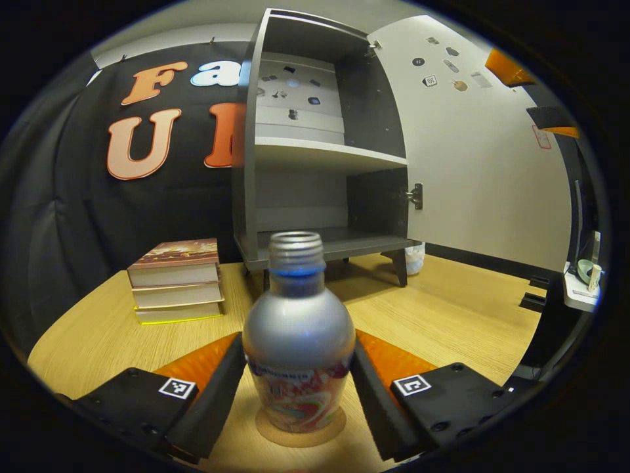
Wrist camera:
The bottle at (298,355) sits 8.5 cm from the camera.
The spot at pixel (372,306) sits 39.5 cm from the camera.
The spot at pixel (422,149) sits 36.4 cm from the camera.
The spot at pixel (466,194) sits 29.3 cm from the camera.
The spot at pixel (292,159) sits 37.5 cm from the camera.
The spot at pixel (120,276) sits 43.7 cm from the camera.
